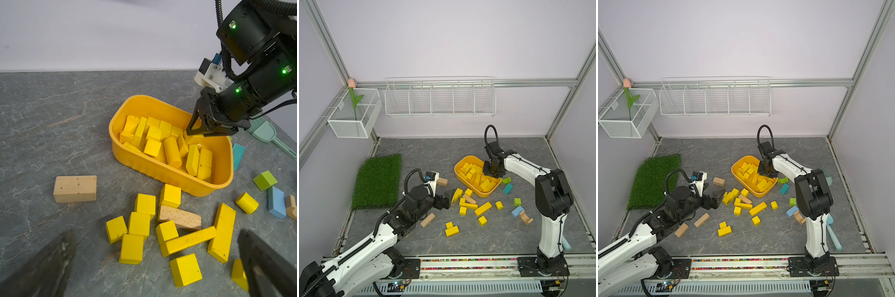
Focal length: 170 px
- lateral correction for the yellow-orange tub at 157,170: 9 millimeters to the right
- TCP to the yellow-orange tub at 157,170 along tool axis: 183 millimeters
